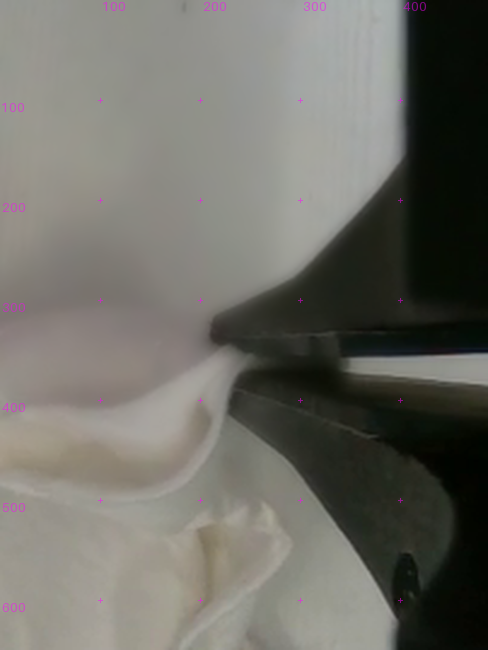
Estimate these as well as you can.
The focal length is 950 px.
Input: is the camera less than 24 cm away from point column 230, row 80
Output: no
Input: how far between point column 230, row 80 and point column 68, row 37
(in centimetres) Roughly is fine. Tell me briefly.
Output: Best guess: 8 cm.
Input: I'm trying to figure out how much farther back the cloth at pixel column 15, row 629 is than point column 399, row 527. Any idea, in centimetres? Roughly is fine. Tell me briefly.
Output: By about 38 cm.
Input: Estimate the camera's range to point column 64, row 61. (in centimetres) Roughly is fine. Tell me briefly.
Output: Around 45 cm.
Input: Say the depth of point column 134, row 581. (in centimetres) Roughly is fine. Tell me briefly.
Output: Point column 134, row 581 sits about 43 cm away.
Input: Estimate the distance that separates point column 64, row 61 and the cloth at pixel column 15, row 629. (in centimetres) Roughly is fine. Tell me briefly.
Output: Around 28 cm.
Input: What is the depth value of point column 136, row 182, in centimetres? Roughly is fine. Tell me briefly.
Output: I'd estimate 46 cm.
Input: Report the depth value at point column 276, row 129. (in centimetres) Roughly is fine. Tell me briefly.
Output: Point column 276, row 129 sits about 47 cm away.
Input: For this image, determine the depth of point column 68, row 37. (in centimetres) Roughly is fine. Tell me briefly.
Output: 45 cm from the camera.
